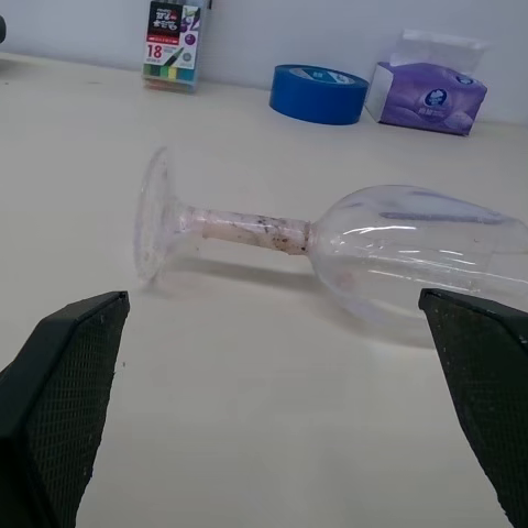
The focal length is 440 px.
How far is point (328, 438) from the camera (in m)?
0.16
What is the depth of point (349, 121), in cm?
53.2
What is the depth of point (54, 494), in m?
0.06
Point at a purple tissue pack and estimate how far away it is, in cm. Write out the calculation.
Position in the image: (425, 96)
Opposite edges: (421, 128), (431, 64)
Size in the image = sqrt((431 - 421)**2 + (128 - 64)**2) = 65 px
Actual size ~ 7.7 cm
Depth = focal length * actual size / size in the image = 440 * 7.7 / 65 = 52.1 cm
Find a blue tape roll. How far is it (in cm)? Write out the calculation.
Position in the image: (311, 94)
Opposite edges: (273, 86), (363, 104)
Size in the image = sqrt((363 - 273)**2 + (104 - 86)**2) = 92 px
Actual size ~ 11.3 cm
Depth = focal length * actual size / size in the image = 440 * 11.3 / 92 = 54.0 cm
